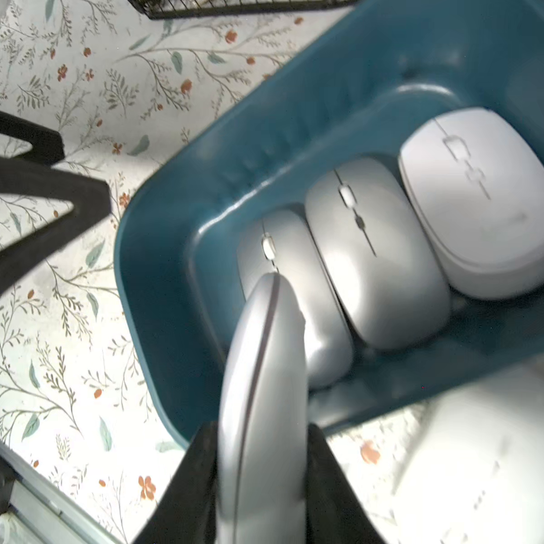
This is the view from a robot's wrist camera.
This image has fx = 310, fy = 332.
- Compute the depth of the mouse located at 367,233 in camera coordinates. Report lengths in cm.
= 17
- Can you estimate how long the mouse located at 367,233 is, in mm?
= 107
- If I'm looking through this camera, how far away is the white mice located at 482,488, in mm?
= 146
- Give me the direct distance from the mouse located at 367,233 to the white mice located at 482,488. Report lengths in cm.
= 13
